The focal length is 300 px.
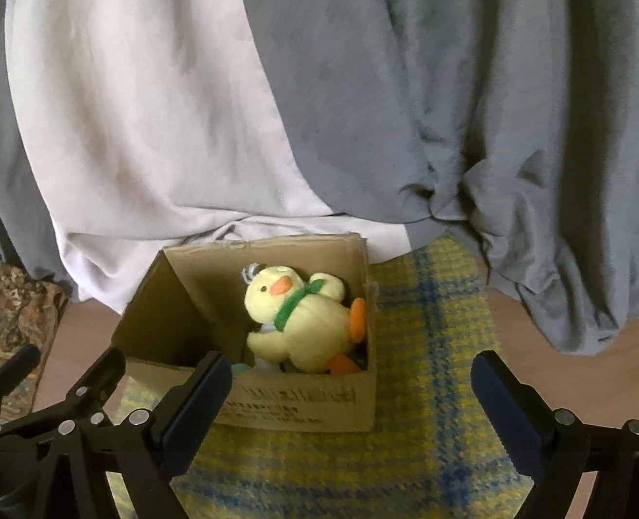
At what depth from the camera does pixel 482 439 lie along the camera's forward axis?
0.241m

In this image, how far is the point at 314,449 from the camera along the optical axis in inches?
10.63

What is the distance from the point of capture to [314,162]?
1.365ft

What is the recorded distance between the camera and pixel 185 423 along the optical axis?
0.072m

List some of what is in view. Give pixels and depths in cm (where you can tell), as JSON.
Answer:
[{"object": "yellow plush duck", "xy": [303, 319], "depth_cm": 24.6}, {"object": "brown patterned cloth", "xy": [2, 319]}, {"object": "wooden table", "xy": [638, 372]}, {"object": "cardboard box", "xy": [298, 404], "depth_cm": 21.3}]

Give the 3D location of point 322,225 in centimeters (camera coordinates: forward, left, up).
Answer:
(46.9, -0.4, 5.3)

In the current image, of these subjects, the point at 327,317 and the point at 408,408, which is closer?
the point at 327,317

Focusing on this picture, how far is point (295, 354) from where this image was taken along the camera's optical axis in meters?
0.243

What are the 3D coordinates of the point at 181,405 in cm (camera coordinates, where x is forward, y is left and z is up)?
(7.4, 4.2, -4.2)

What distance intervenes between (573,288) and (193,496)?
1.789ft

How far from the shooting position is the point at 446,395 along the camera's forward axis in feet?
0.953

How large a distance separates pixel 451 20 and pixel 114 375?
18.44 inches

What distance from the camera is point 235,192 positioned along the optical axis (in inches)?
15.83

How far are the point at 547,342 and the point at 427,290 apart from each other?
197 millimetres

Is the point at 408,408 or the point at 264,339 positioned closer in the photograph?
the point at 264,339

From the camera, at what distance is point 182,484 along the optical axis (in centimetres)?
24.3

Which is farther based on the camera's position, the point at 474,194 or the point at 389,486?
the point at 474,194

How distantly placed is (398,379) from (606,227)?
304mm
